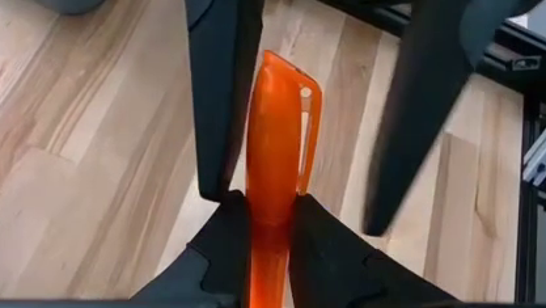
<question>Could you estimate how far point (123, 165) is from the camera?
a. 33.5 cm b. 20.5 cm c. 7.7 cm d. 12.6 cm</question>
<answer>a</answer>
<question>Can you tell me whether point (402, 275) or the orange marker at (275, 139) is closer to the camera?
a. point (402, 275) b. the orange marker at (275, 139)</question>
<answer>a</answer>
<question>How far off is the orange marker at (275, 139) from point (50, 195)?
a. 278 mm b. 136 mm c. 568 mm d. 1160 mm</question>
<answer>a</answer>
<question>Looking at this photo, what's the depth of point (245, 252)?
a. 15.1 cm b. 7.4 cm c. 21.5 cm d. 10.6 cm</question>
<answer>b</answer>
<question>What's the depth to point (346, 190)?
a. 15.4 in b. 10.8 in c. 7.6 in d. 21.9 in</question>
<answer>a</answer>
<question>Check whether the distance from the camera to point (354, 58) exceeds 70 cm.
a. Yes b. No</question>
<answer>b</answer>
